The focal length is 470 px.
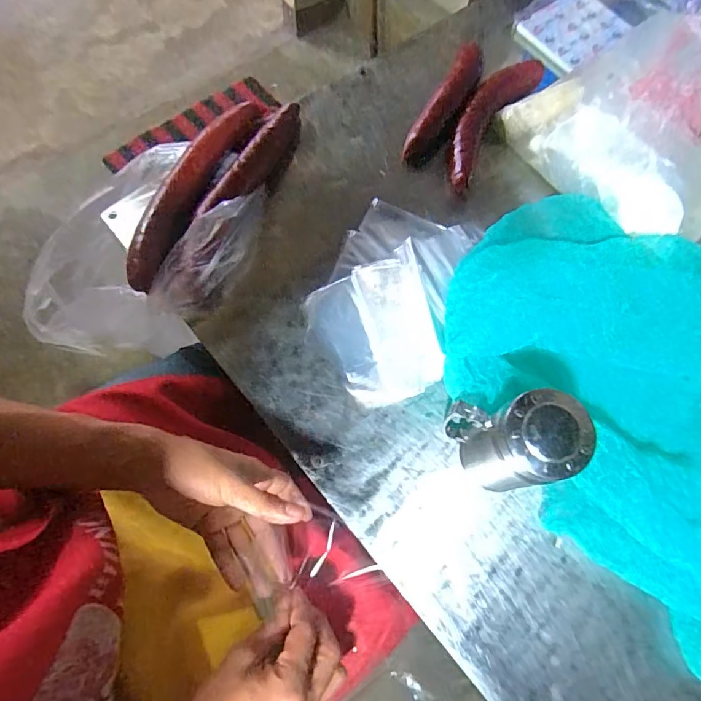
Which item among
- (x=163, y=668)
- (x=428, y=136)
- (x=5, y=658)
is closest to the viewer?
(x=5, y=658)

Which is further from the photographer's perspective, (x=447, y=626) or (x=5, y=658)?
(x=447, y=626)

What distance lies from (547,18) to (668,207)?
1.354 ft

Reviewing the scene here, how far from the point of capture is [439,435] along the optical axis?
516 millimetres

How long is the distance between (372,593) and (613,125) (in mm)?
591

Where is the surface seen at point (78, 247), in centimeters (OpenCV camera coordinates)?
(-36.2, -13.8, 64.4)

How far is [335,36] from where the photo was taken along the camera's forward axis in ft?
6.703

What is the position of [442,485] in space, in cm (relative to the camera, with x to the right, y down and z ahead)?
(9.8, 14.4, 49.9)

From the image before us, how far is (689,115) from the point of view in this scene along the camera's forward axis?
526 millimetres

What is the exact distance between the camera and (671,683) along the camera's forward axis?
442mm

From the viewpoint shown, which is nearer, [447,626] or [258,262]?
[447,626]

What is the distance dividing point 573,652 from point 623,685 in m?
0.056

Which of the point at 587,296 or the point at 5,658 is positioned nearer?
the point at 5,658

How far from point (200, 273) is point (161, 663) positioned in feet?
1.194

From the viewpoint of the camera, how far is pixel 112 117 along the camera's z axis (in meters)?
1.663

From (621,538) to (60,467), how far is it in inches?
19.71

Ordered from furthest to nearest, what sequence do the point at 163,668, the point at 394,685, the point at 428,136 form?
the point at 394,685
the point at 428,136
the point at 163,668

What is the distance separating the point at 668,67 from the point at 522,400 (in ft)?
1.490

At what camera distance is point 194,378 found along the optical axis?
0.536 metres

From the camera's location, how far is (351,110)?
692 mm

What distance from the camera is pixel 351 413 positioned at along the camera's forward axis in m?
0.520

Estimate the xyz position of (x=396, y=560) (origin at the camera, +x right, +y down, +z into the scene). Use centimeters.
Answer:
(4.7, 21.2, 47.2)

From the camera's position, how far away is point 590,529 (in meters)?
0.464
